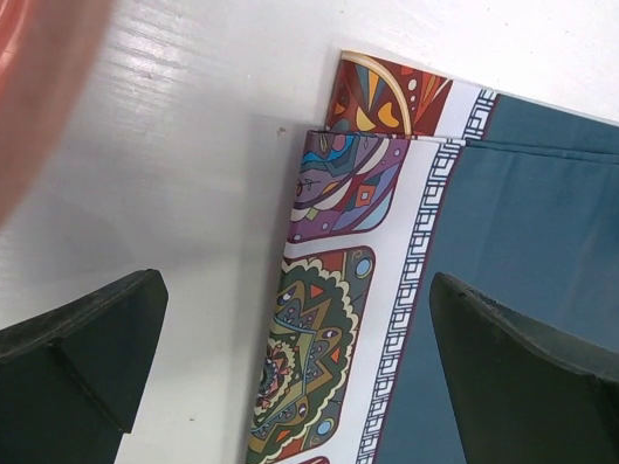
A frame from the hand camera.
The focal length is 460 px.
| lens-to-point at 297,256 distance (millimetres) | 172 |
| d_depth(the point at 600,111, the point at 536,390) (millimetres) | 156 |
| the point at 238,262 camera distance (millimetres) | 175 |
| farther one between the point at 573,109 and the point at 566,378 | point at 573,109 |
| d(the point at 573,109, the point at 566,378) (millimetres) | 199 |
